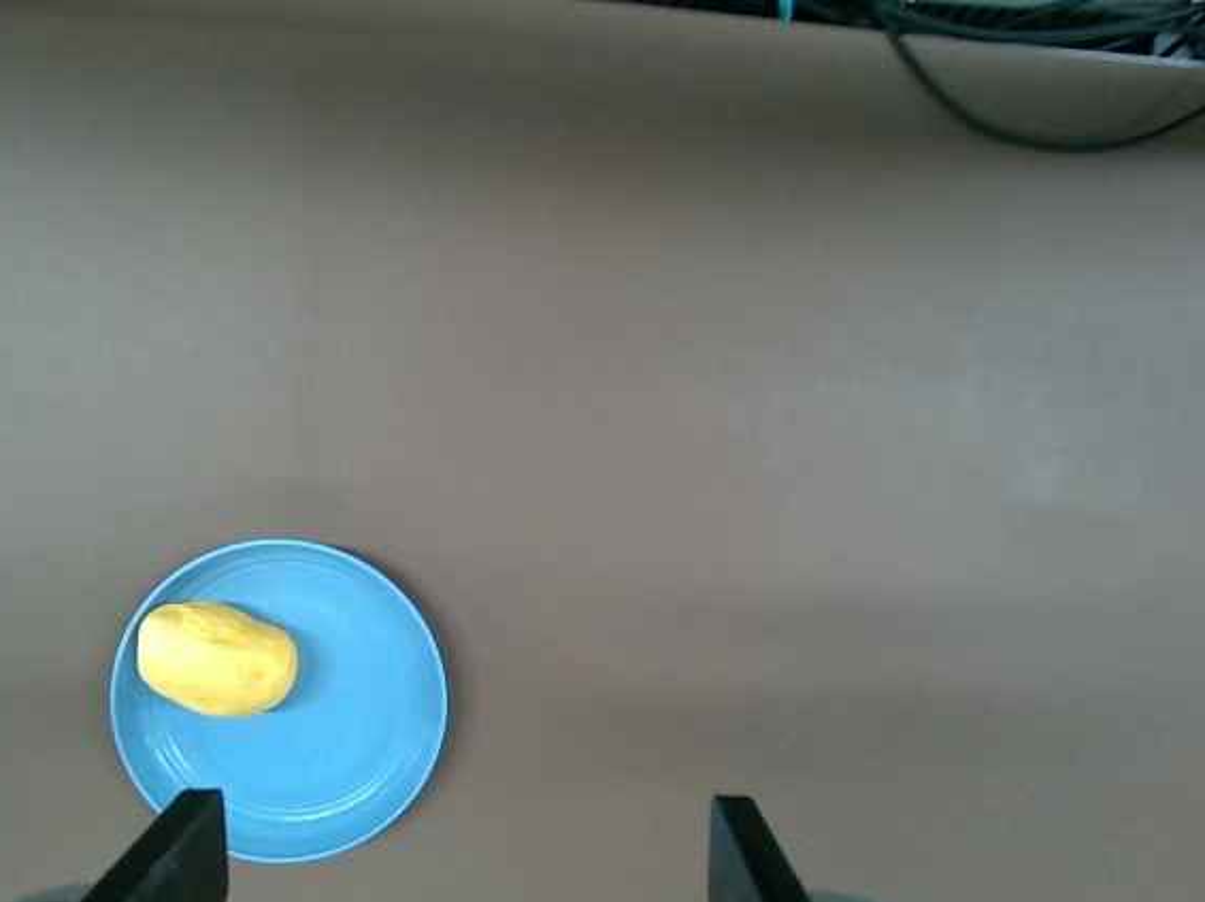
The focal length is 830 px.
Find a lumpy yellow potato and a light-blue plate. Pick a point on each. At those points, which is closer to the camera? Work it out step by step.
Lumpy yellow potato: at (209, 658), depth ≈ 45.6 cm
Light-blue plate: at (318, 771), depth ≈ 50.9 cm
Comparison: 45.6 < 50.9
Closer: lumpy yellow potato
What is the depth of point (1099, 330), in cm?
52.5
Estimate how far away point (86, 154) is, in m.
0.49
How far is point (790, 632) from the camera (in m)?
0.53
